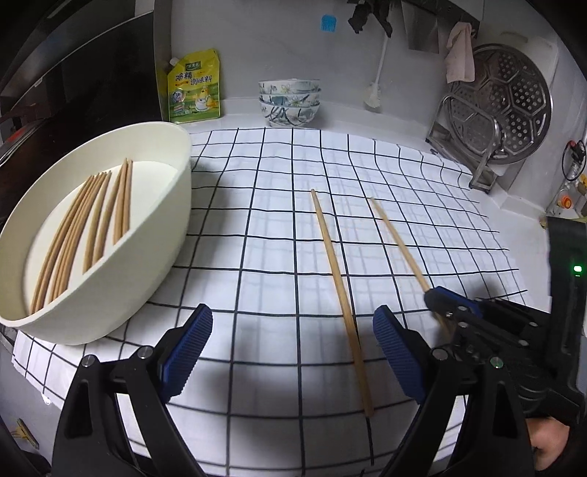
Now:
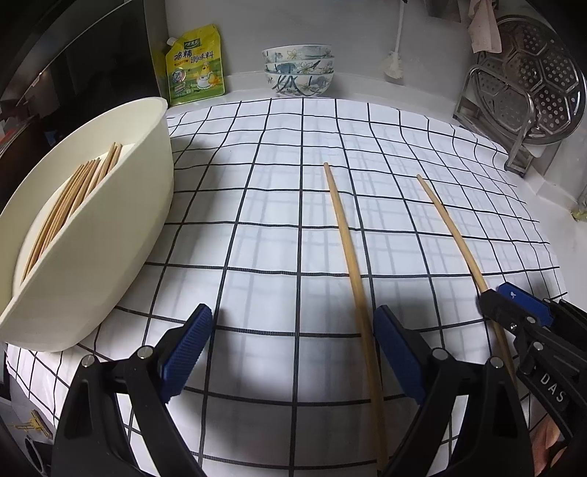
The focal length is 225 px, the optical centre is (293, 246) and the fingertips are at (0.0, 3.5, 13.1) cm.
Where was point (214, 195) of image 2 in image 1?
[224, 213]
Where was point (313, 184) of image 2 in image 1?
[303, 206]
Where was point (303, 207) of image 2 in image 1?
[296, 225]
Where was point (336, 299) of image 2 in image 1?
[323, 291]
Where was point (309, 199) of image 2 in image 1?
[300, 219]
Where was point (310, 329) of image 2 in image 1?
[306, 312]
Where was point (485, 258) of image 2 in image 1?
[441, 262]
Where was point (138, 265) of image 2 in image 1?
[169, 267]
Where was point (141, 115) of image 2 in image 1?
[156, 136]
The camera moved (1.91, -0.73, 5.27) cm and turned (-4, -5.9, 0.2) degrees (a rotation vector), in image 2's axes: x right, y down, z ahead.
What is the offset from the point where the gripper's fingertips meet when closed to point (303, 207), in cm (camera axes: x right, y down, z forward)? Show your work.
Match in image 1: (296, 225)
Lens distortion: small
With the camera's turn undone = (296, 225) rotated by (4, 5.9, -0.2) degrees = (319, 209)
Parallax in x = 319 − 303 = 16 px
Pixels from centre = 319 − 293 = 26 px
Depth = (focal length × move right − pixels from centre × move ahead) ÷ parallax = (225 × 1.91 − 26 × 5.27) ÷ 16 = (429.75 − 137.02) ÷ 16 = 292.73 ÷ 16 = 18.3 cm
Right of the camera = (x − centre x) × depth ÷ focal length = (303 − 293) × 18.3 ÷ 225 = 0.8 cm
Down from the camera = (y − centre y) × depth ÷ focal length = (207 − 246) × 18.3 ÷ 225 = -3.2 cm
Offset = (right, down, depth) − fingertips = (0.8, -3.2, 18.3) − (0.0, 3.5, 13.1) = (0.8, -6.7, 5.2) cm
Between the fingers? no
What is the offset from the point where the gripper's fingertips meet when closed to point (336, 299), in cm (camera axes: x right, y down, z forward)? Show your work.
Match in image 1: (323, 291)
Lens distortion: small
With the camera's turn undone = (323, 291) rotated by (4, 5.9, -0.2) degrees = (347, 275)
Parallax in y = 275 − 299 = -24 px
Pixels from centre = 275 − 246 = 29 px
Depth = (focal length × move down − pixels from centre × move ahead) ÷ parallax = (225 × (-0.73) − 29 × 5.27) ÷ (-24) = (-164.25 − 152.83) ÷ (-24) = -317.08 ÷ (-24) = 13.2 cm
Right of the camera ≈ 2.6 cm
Down from the camera ≈ 3.3 cm
Offset = (right, down, depth) − fingertips = (2.6, 3.3, 13.2) − (0.0, 3.5, 13.1) = (2.6, -0.2, 0.1) cm
Between the fingers? maybe
